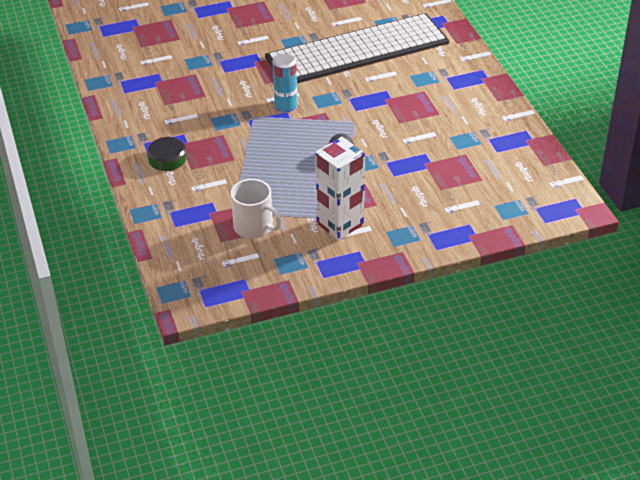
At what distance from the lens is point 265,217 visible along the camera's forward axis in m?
2.697

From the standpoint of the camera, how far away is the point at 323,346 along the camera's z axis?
3.770m

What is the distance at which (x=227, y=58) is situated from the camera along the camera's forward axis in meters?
3.185

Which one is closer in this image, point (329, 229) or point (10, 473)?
point (329, 229)

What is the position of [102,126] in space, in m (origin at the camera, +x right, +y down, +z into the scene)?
(-0.496, -0.259, 2.999)

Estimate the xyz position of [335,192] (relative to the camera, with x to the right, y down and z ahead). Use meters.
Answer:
(0.031, -0.095, 2.631)

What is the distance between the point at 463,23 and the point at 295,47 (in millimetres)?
435

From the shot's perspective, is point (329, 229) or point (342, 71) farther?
point (342, 71)

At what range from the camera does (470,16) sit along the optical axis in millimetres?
4975

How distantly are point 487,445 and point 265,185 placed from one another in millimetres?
1178

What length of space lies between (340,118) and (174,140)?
15.27 inches

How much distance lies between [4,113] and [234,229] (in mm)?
522

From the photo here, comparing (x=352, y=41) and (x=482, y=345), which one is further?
(x=482, y=345)

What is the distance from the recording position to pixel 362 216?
272.6 cm

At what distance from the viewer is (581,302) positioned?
12.746 feet

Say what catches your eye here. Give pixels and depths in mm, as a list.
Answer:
- keyboard (363, 47): 3183 mm

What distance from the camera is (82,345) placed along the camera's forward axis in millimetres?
3783

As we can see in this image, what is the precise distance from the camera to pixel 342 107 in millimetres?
3040
